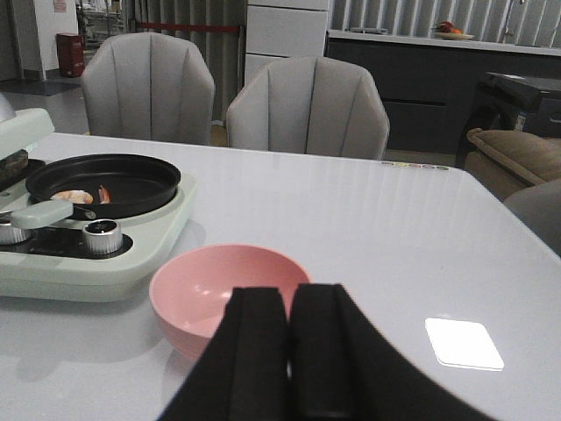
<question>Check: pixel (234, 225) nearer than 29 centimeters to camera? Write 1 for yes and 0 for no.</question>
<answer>0</answer>
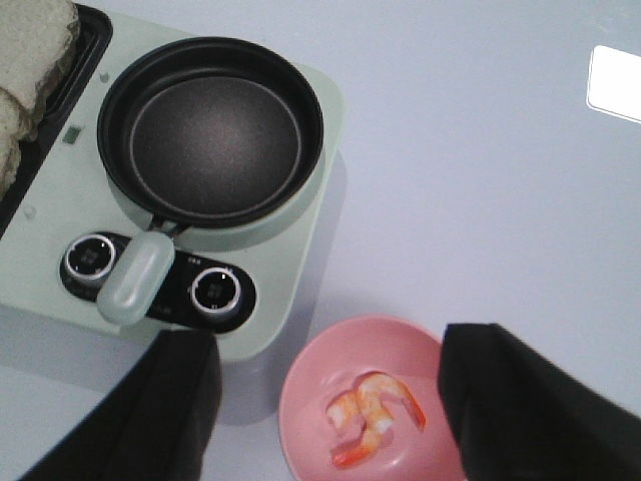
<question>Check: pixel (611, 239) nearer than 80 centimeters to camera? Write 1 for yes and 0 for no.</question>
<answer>1</answer>
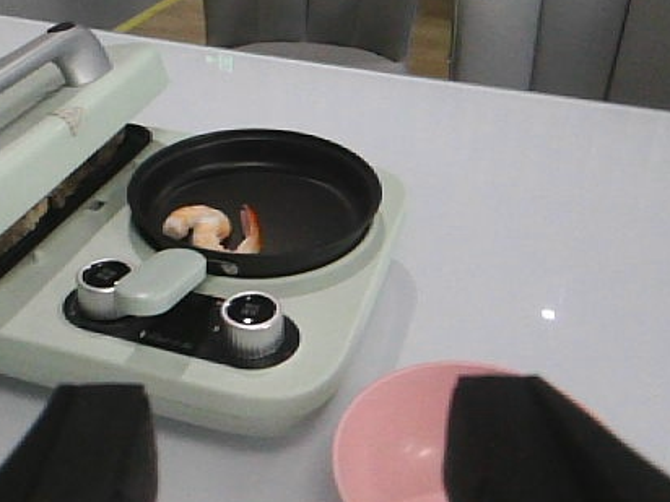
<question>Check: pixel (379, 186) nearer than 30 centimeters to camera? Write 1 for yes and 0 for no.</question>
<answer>0</answer>
